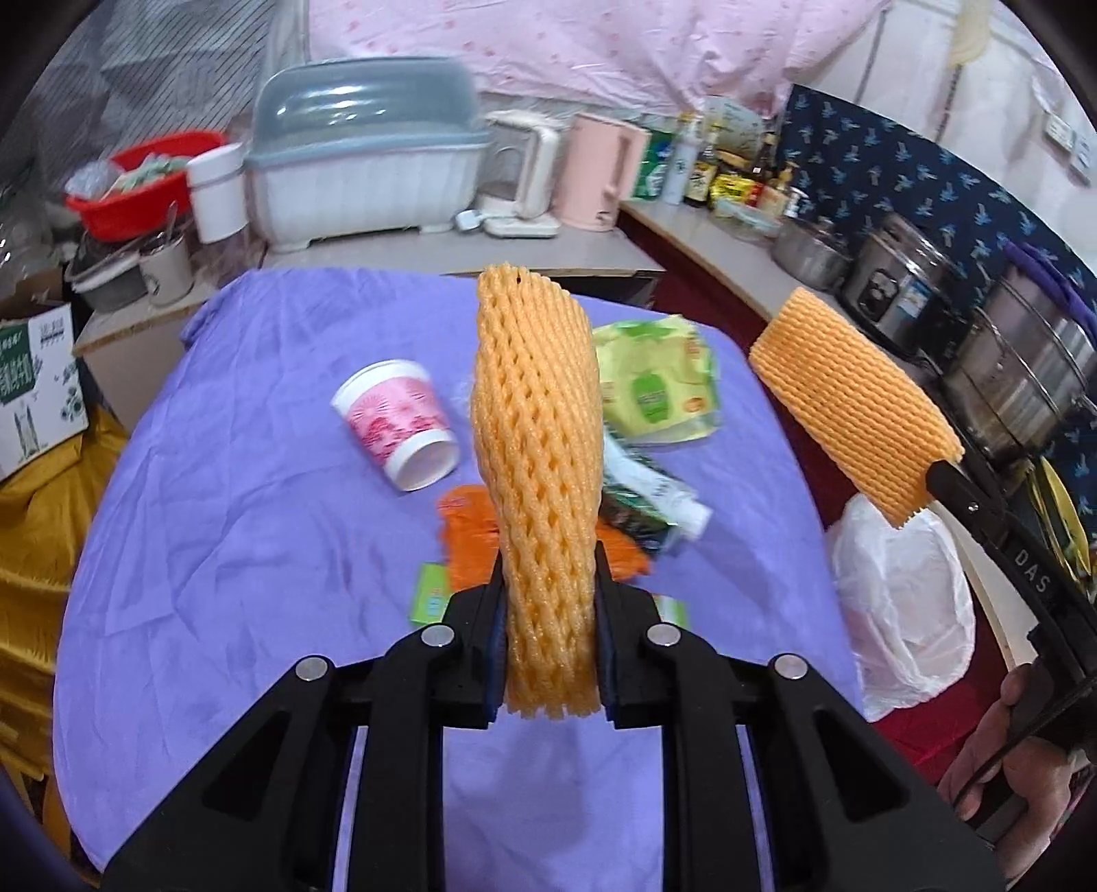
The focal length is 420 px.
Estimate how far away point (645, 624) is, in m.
0.08
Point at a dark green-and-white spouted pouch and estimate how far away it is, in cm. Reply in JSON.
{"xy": [652, 495], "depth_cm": 29.5}
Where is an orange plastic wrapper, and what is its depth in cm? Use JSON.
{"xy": [474, 529], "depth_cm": 22.5}
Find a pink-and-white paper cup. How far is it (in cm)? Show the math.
Location: (402, 426)
Opposite edges: (364, 450), (437, 398)
Size in the image = sqrt((437 - 364)^2 + (450 - 398)^2) = 90 px
Actual size ≈ 6.3 cm
Distance from the camera = focal length * actual size / size in the image = 420 * 6.3 / 90 = 29.4 cm
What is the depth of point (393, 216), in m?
0.58
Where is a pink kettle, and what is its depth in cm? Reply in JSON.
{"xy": [604, 172], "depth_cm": 68.8}
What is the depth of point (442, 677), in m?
0.07
